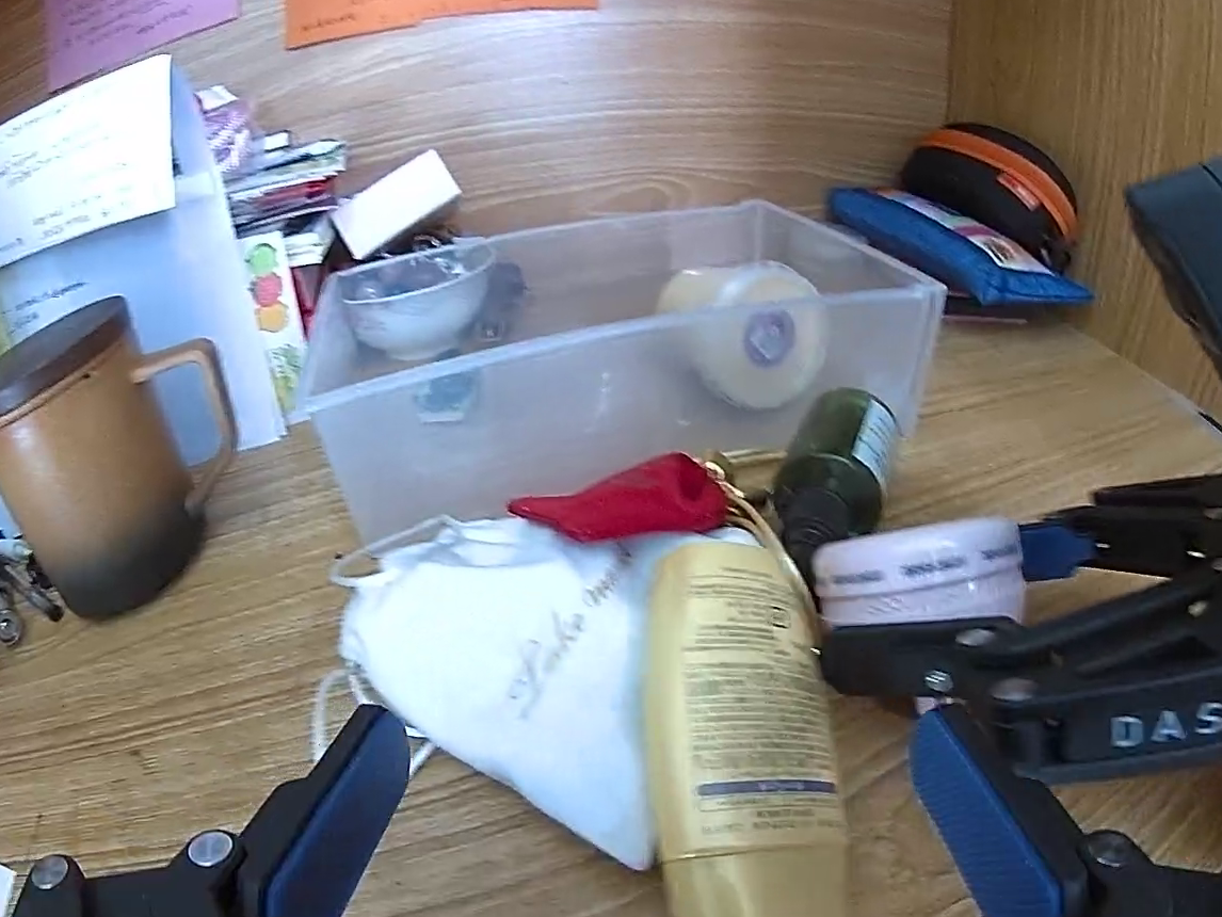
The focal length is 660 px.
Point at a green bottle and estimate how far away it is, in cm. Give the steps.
Position in the image: (830, 483)
Edges: (783, 463), (882, 509)
Apparent size = sqrt((882 - 783)**2 + (509 - 463)**2) = 109 px
Physical size ~ 3.8 cm
Depth = focal length * physical size / apparent size = 660 * 3.8 / 109 = 23.0 cm
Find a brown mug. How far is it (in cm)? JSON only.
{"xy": [125, 488], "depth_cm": 19.1}
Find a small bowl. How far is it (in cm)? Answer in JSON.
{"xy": [408, 305], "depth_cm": 32.6}
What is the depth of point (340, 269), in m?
0.33
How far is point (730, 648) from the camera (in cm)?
15.0
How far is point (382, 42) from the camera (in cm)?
30.2
